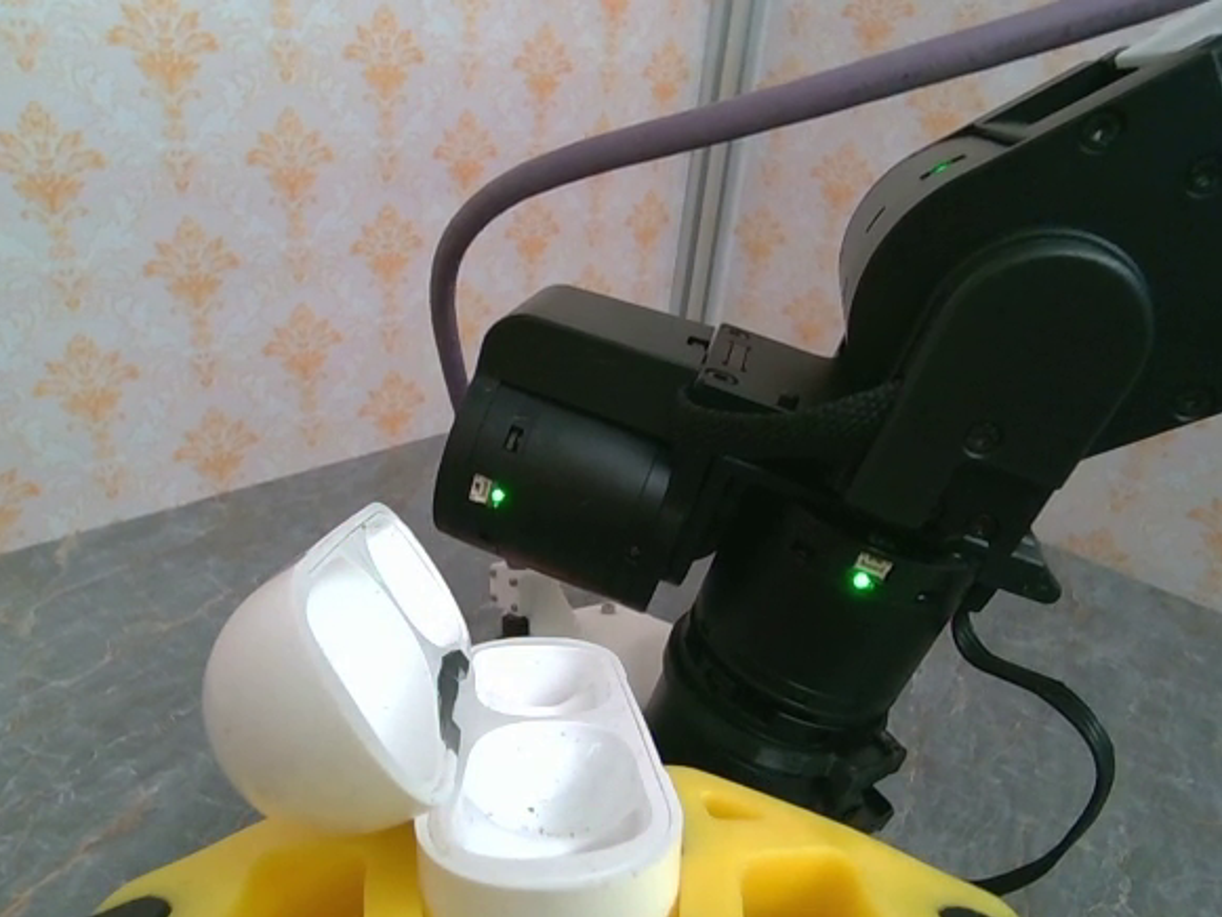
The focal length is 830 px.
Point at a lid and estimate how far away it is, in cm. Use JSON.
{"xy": [337, 663], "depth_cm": 5.7}
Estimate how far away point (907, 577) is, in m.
0.175
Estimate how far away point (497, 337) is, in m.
0.187
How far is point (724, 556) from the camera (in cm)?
20.6
